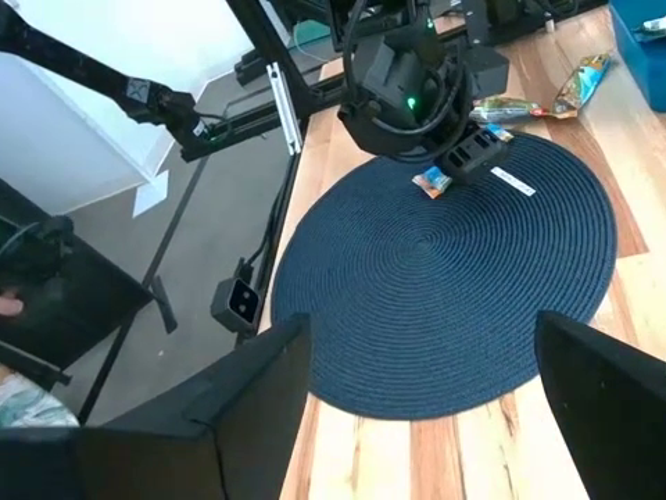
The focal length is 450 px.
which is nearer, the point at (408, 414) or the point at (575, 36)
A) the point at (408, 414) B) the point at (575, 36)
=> A)
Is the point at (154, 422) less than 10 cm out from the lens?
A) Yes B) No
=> A)
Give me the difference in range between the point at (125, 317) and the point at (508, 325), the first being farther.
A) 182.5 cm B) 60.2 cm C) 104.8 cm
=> A)
